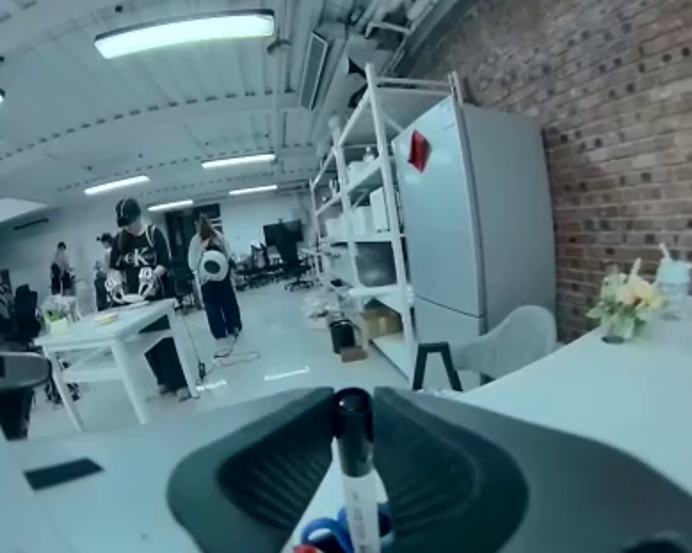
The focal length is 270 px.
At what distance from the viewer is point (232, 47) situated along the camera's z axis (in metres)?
1.873

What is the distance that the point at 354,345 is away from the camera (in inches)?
93.34

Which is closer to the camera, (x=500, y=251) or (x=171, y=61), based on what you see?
(x=500, y=251)

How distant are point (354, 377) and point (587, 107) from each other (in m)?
2.148

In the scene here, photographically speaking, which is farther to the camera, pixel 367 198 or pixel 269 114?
pixel 269 114

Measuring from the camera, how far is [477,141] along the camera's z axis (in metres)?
0.881

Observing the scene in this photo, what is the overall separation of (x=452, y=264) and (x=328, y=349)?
1.796 metres

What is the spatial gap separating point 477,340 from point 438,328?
1.295ft

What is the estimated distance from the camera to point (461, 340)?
1.088 metres

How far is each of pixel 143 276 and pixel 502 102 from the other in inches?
102.58

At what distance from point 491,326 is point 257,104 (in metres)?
3.434

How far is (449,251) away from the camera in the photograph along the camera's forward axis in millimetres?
1059

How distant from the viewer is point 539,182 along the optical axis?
100.7 centimetres

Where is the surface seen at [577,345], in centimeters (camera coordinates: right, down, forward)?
(54.1, 17.5, 50.9)

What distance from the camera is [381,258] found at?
2230 millimetres

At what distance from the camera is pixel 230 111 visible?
9.172 ft

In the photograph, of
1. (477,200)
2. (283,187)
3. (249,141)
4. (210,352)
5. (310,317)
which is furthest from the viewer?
(283,187)

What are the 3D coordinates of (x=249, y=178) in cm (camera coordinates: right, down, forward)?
(-171.3, -170.9, 442.8)

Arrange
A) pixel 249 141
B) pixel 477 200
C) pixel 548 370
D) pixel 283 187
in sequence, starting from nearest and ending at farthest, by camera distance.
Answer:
pixel 548 370 → pixel 477 200 → pixel 249 141 → pixel 283 187

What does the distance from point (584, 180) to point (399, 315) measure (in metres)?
1.597

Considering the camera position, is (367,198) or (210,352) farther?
(210,352)

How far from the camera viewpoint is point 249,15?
1199 millimetres

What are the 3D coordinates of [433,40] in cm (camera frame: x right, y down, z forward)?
(66.7, -181.7, 156.7)
